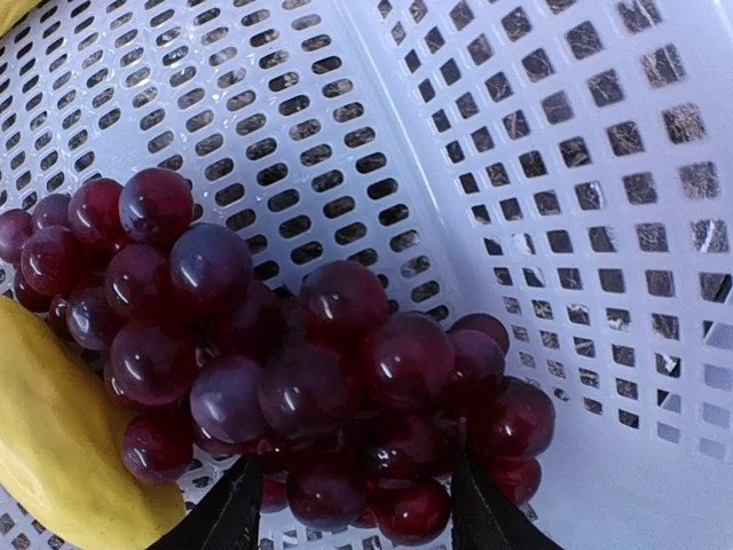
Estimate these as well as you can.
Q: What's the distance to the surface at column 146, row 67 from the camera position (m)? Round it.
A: 0.12 m or so.
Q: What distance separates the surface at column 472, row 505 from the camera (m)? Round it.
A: Around 0.07 m.
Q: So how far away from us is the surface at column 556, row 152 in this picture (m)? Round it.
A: The camera is 0.08 m from the surface at column 556, row 152.
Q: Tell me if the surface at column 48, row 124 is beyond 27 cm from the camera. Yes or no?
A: No
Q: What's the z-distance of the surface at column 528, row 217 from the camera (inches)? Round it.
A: It's 4 in away.
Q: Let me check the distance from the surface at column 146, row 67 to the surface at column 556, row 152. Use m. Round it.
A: About 0.14 m, straight-line.
